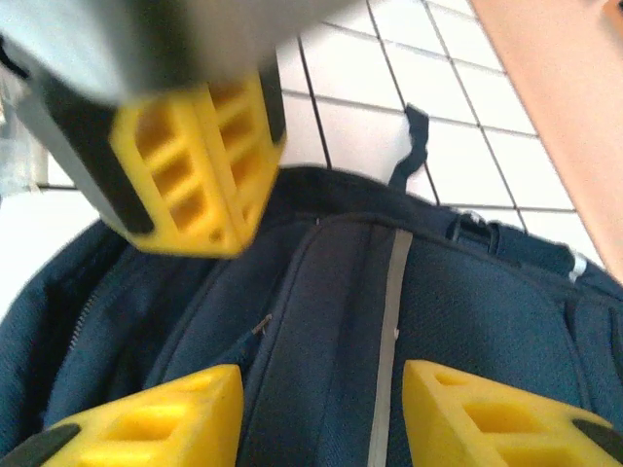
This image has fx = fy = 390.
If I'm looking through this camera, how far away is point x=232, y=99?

About 9.4 cm

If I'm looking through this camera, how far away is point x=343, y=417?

About 14.0 cm

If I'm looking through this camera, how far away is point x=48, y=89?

About 6.6 cm

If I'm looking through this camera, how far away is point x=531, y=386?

About 18.1 cm

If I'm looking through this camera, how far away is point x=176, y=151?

About 8.7 cm

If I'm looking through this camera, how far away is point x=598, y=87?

About 42.8 cm

